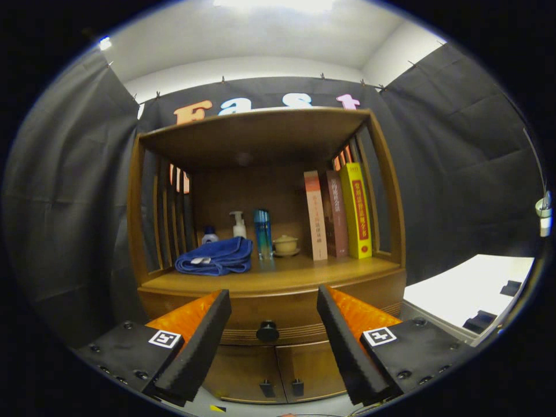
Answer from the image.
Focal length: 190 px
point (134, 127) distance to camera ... 109 centimeters
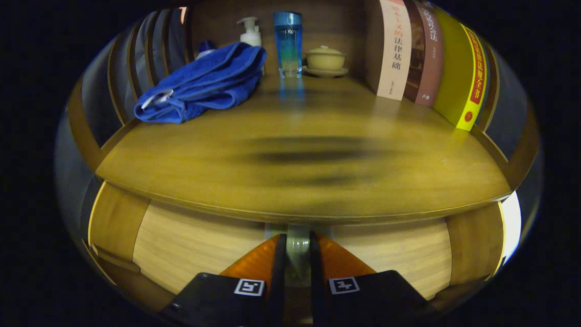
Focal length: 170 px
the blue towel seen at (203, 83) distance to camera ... 15 centimeters
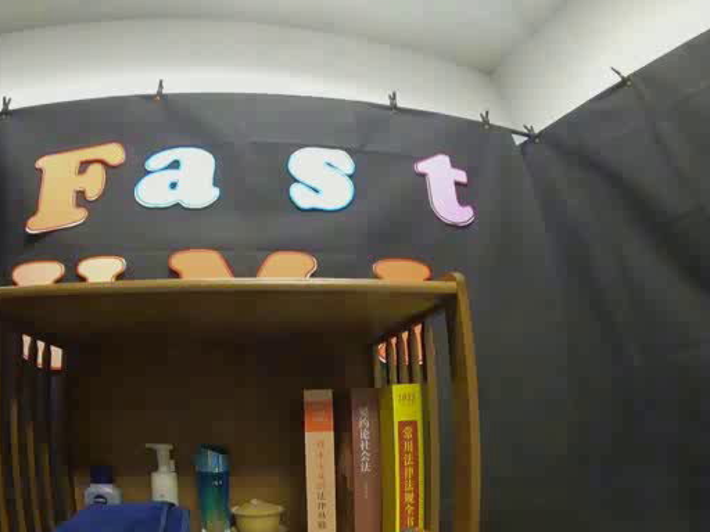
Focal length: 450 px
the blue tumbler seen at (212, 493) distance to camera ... 61 centimeters
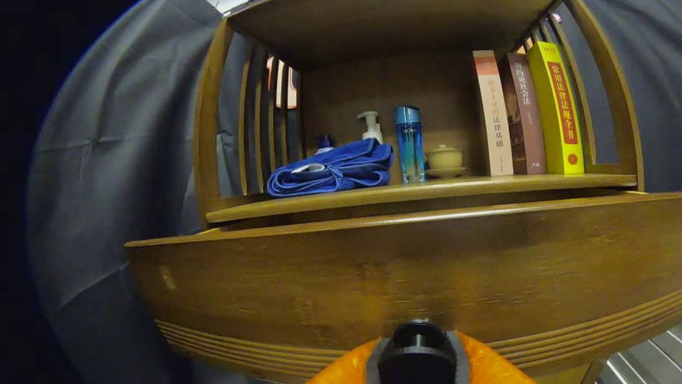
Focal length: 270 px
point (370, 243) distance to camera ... 14 centimeters
